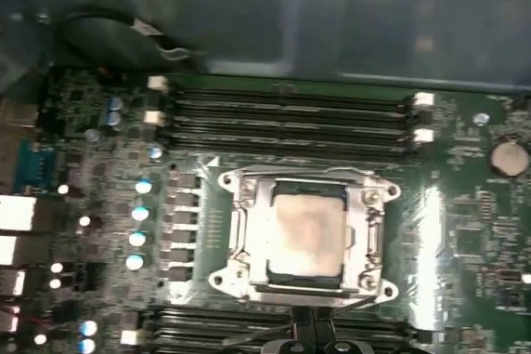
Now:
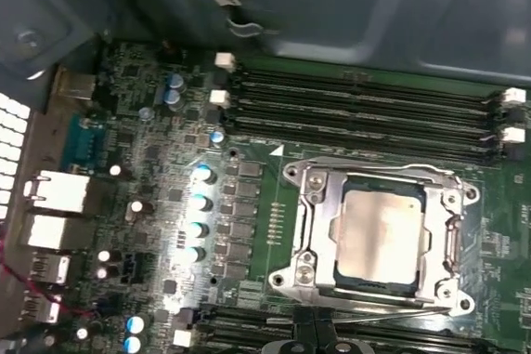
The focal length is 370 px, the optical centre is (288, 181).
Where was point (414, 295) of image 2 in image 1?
[340, 287]
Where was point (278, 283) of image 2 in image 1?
[218, 283]
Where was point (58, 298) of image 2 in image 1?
[17, 309]
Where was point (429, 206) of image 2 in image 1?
[352, 205]
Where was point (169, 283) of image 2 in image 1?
[120, 289]
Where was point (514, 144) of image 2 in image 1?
[425, 144]
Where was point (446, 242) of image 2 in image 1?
[368, 236]
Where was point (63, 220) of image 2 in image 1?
[14, 238]
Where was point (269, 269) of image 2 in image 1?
[209, 270]
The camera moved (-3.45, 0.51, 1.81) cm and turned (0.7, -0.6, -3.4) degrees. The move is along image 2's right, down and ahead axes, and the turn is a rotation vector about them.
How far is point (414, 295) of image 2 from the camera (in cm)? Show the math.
In image 1: (340, 287)
Lens distortion: small
Corrected for the turn = (340, 287) rotated by (-0.7, 0.6, 3.4) degrees = (338, 295)
Shift in x = 338 - 414 = -76 px
Pixels from centre = 338 - 288 = 50 px
Depth = (focal length * move right - pixels from centre * move ahead) / shift = (370 * (-3.45) - 50 * 1.81) / (-76) = (-1276.5 - 90.5) / (-76) = -1367 / (-76) = 18.0 cm
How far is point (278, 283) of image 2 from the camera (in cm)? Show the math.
In image 1: (218, 283)
Lens distortion: small
Corrected for the turn = (218, 283) rotated by (-0.7, 0.6, 3.4) degrees = (216, 283)
Shift in x = 216 - 278 = -62 px
Pixels from centre = 216 - 288 = -72 px
Depth = (focal length * move right - pixels from centre * move ahead) / shift = (370 * (-3.45) - (-72) * 1.81) / (-62) = (-1276.5 - (-130.32)) / (-62) = -1146.18 / (-62) = 18.5 cm
